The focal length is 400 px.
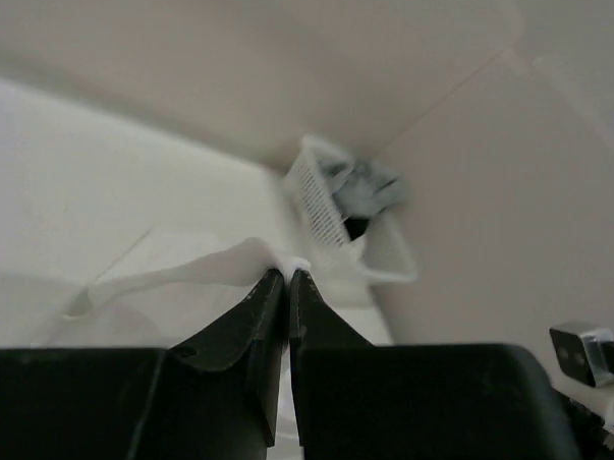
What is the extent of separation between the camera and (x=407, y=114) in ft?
3.03

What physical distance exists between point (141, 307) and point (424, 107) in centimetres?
75.1

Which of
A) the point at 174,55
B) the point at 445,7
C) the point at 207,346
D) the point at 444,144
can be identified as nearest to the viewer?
the point at 207,346

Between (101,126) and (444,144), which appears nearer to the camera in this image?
(101,126)

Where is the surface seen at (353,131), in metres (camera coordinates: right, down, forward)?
(0.108, -0.228, 0.925)

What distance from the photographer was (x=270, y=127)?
826 mm

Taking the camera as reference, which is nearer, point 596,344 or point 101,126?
point 596,344

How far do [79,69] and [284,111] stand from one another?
0.36 meters

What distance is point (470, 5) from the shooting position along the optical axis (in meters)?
0.70

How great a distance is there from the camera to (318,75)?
0.74 m

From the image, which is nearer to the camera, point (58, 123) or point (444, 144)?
point (58, 123)

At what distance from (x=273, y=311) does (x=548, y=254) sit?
0.77m

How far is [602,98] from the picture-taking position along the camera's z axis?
687 millimetres

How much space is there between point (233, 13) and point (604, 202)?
67.8cm

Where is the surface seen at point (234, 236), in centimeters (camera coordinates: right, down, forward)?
(-11.5, 1.1, 63.2)

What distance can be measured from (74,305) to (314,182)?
1.769ft

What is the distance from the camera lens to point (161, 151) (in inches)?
24.20

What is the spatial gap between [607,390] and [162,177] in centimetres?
55.9

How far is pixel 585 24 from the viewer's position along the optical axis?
0.71m

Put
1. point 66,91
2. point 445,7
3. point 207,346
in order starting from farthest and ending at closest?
point 445,7, point 66,91, point 207,346

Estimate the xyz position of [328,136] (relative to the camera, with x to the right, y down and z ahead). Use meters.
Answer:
(0.049, -0.213, 0.912)

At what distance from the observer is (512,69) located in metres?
0.81

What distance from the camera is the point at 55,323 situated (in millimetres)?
387
